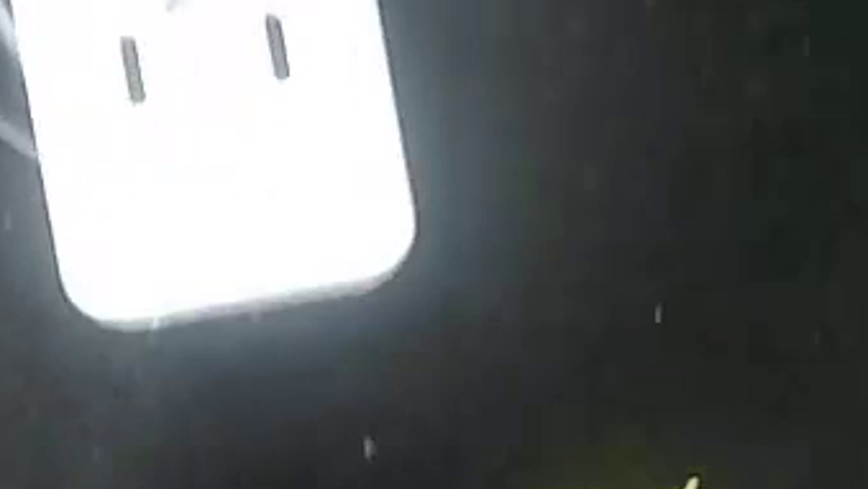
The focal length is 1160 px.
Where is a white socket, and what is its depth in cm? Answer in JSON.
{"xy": [200, 47], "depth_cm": 9.5}
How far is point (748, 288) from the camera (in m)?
0.124
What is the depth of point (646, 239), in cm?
12.2
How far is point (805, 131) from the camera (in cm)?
12.3
